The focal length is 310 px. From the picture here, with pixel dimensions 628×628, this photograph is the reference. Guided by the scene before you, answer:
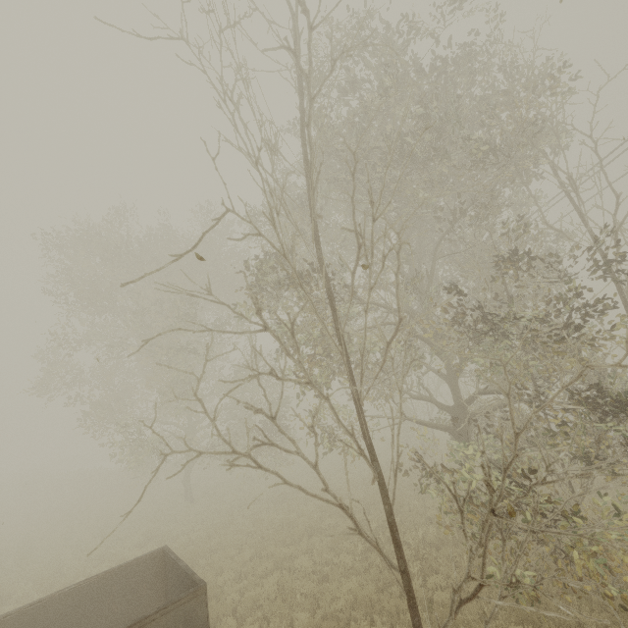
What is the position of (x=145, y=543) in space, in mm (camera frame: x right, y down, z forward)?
(-7771, 10580, 14500)

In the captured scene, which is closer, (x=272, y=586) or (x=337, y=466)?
(x=272, y=586)

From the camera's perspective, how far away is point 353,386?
5.64m

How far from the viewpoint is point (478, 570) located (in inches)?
340

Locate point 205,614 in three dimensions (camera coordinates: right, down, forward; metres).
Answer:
(-2.01, 5.58, 5.82)

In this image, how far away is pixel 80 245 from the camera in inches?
698

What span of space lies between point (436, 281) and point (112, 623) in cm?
1508

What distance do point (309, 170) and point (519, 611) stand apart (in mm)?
10061

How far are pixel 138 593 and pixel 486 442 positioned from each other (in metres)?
9.50

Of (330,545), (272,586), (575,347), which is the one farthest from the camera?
(330,545)

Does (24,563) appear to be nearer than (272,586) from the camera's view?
No

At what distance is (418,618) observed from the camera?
4.82 metres

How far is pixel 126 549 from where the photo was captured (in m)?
14.0

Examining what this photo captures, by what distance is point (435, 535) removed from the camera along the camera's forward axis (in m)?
10.3

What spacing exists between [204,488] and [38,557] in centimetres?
837

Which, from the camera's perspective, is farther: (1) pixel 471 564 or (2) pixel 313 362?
(2) pixel 313 362

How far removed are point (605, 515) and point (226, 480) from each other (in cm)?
2281

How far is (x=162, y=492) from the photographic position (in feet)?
73.4

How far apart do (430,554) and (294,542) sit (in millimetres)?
5072

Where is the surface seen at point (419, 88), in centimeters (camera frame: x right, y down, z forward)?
(342, -731, 1020)

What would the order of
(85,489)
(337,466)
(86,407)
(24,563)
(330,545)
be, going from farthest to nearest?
(86,407) → (85,489) → (337,466) → (24,563) → (330,545)

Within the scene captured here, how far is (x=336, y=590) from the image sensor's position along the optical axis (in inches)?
334

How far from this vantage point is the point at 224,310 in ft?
66.5
